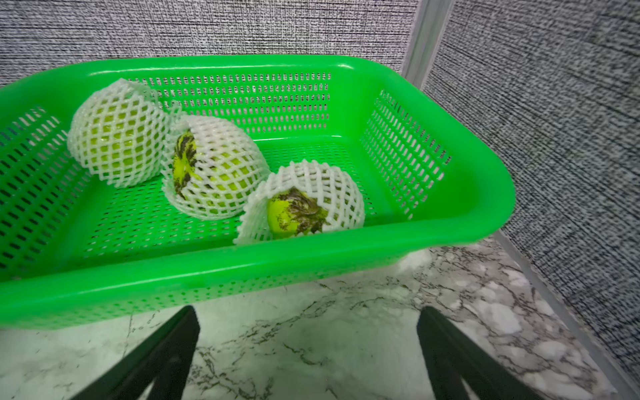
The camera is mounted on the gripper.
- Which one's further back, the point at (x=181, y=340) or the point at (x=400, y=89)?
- Between the point at (x=181, y=340) and the point at (x=400, y=89), the one lying at greater depth is the point at (x=400, y=89).
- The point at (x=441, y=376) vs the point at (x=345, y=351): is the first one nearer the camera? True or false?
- True.
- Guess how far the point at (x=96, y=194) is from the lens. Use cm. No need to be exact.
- The range from the camera to the point at (x=96, y=194) is 23 centimetres.
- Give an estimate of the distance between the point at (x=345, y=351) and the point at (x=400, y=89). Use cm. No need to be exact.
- In the real scene, the point at (x=345, y=351) and the point at (x=400, y=89) are separated by 23 centimetres, point to point.
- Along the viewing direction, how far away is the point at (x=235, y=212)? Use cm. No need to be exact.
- Relative to the camera, the point at (x=235, y=212) sits at a depth of 20 centimetres.
